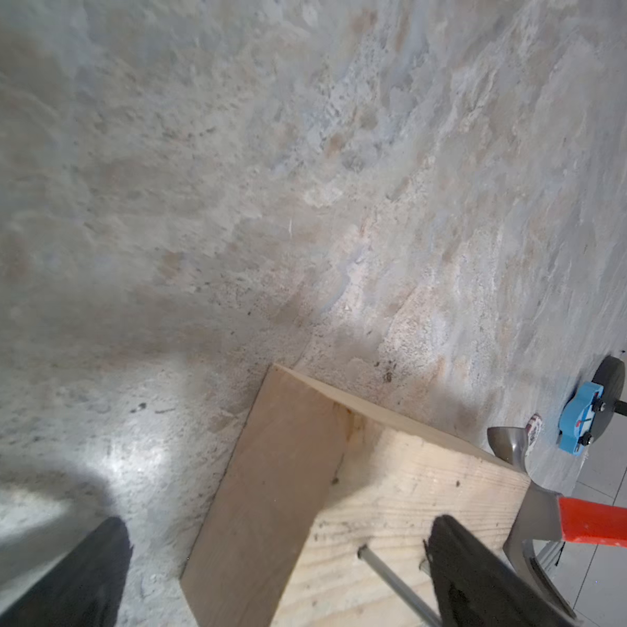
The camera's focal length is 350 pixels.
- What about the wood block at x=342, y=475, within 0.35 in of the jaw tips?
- no
